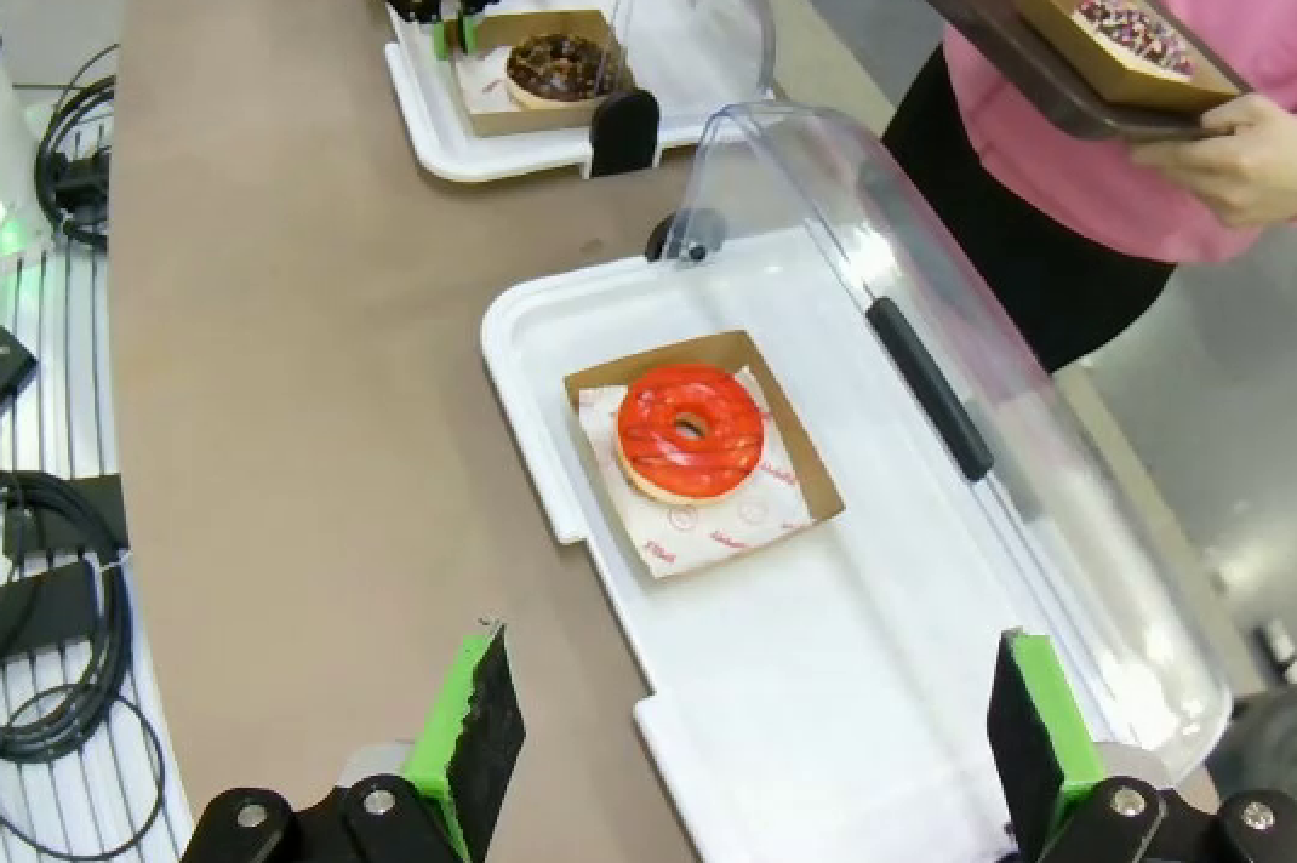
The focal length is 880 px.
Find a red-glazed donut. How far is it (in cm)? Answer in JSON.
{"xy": [689, 423], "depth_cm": 53.1}
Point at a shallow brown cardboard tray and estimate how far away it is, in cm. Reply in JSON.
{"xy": [730, 350], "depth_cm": 57.3}
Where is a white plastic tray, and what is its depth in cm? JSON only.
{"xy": [818, 670], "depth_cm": 49.4}
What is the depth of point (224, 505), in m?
0.463
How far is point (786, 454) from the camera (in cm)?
55.6
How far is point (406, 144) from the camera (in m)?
0.639
